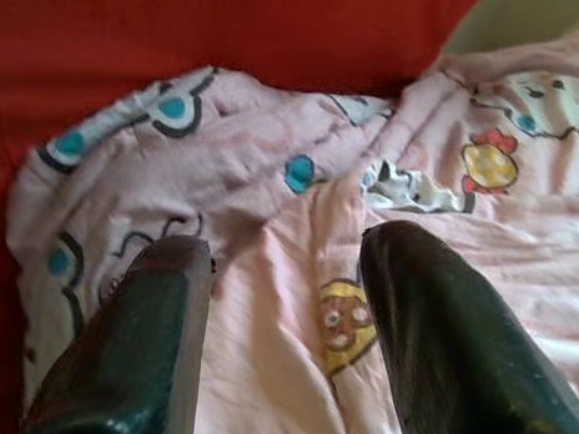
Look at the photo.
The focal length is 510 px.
**Question:** What's the distance to pixel (262, 220) from the camera position? Tell me briefly.
**Answer:** 440 millimetres from the camera.

**Question:** In this image, which is closer: pixel (19, 77) or pixel (577, 39)? Tell me briefly.
**Answer:** That would be pixel (19, 77).

**Question:** Please tell me the depth of the blanket at (293, 314) as seen from the camera. Tell me briefly.
**Answer:** 365 millimetres or so.

**Question:** How far into the scene is pixel (81, 258), counting from the camera? Tell me briefly.
**Answer:** Roughly 442 millimetres from the viewpoint.

**Question:** Which is closer to the camera if you compare pixel (379, 221) and pixel (383, 94)? Tell me briefly.
**Answer:** That's pixel (379, 221).

**Question:** Give the depth of pixel (260, 278) relative to the camera. Tell me briefly.
**Answer:** Estimated at 389 millimetres.

**Question:** Not the pixel distance, the real one: how far is the blanket at (293, 314) from pixel (81, 258)? Tell me briefly.
**Answer:** That's roughly 207 millimetres.

